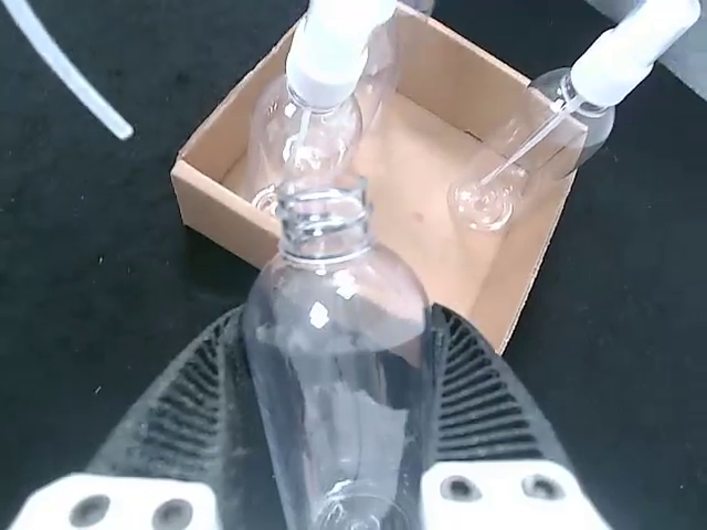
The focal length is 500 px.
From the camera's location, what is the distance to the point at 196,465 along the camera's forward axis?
87mm

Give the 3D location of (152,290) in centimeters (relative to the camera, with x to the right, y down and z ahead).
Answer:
(-9.1, 1.4, 23.5)

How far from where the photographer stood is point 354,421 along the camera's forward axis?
11.6cm

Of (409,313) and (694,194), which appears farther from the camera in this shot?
(694,194)

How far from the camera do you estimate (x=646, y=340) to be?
0.280 metres

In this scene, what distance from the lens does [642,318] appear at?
285 mm

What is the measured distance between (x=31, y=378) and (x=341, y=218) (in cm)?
17.8

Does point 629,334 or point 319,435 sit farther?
point 629,334

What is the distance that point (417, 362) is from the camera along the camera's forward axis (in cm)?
11.5

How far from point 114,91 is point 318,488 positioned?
237 mm

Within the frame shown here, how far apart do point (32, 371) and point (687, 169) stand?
0.397m

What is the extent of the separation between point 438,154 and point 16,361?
0.773 feet

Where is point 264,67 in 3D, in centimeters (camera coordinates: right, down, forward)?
(-3.9, -9.0, 23.6)

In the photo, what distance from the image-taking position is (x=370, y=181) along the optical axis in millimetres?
280

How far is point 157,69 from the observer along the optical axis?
10.97 inches

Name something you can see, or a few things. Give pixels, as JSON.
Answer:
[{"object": "upright clear bottle", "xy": [331, 321]}, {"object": "box", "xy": [225, 182]}]

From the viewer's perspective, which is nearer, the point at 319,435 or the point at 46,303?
the point at 319,435

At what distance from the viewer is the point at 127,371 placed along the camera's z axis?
0.220 meters
